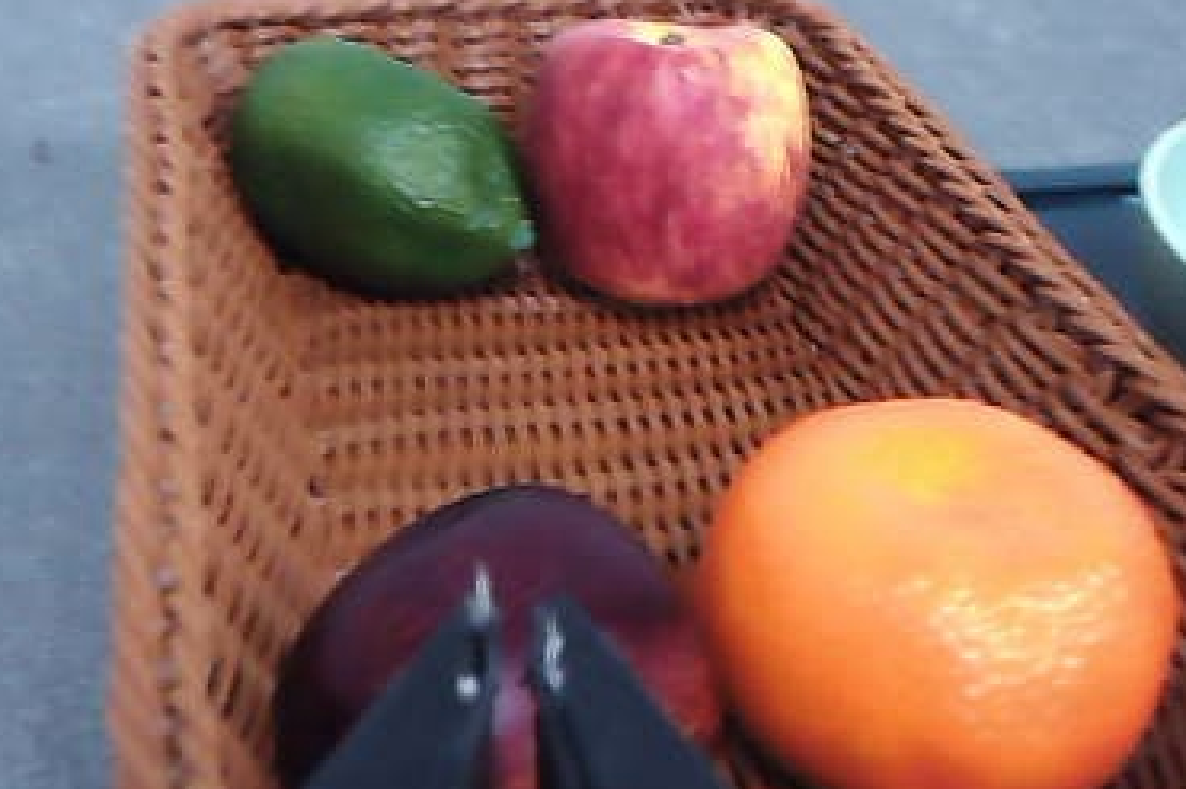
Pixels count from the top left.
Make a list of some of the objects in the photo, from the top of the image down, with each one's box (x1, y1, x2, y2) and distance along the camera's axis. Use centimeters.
- red apple: [521, 19, 812, 307], 33.6 cm
- green avocado: [230, 35, 534, 297], 34.6 cm

